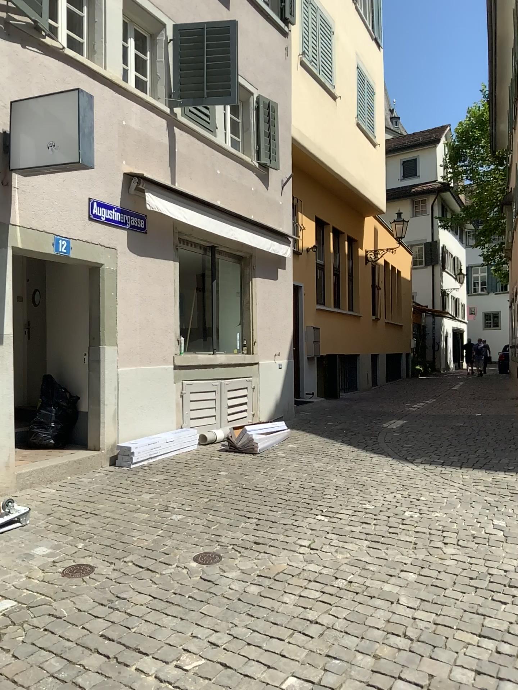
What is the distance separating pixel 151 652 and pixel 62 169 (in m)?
3.61

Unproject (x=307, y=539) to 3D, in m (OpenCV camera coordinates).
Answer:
(0.32, 1.33, 3.90)

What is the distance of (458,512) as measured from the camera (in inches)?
179

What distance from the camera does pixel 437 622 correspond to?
9.32ft

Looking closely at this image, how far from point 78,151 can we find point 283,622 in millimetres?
3750

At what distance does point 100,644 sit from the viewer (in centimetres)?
257

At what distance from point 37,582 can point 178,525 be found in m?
1.16

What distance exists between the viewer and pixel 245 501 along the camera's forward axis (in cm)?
469

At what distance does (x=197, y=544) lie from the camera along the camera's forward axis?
3.79m

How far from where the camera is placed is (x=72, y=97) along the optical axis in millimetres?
4617

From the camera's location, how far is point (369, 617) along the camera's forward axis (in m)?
2.88

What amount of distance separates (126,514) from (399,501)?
7.22 feet

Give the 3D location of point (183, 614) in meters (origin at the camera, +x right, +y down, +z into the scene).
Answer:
(-0.38, 1.35, 2.86)

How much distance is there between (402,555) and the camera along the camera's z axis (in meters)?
3.68

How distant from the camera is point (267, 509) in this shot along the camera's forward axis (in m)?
4.49

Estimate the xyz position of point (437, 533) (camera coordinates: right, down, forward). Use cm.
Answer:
(126, 135, 409)
